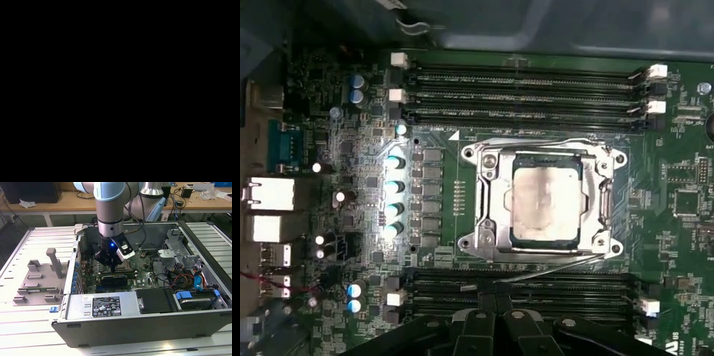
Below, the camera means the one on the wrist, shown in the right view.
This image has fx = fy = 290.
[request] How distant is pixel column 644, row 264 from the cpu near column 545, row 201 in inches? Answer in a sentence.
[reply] The actual distance between the cpu near column 545, row 201 and pixel column 644, row 264 is close to 3.1 inches.
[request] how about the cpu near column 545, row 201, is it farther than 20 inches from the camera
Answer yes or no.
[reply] no
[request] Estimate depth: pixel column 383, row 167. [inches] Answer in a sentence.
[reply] Seen from the camera, pixel column 383, row 167 lies at a depth of 7.2 inches.
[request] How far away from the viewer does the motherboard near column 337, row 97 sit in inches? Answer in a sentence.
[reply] In camera coordinates, the motherboard near column 337, row 97 has a depth of 7.1 inches.
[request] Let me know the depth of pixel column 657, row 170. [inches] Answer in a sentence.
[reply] Pixel column 657, row 170 has a depth from the camera of 7.3 inches.
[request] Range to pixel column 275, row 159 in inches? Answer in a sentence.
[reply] Pixel column 275, row 159 is at a depth of 6.7 inches.
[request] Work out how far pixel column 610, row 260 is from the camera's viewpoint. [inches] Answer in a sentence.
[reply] The camera sees pixel column 610, row 260 at a depth of 7.3 inches.
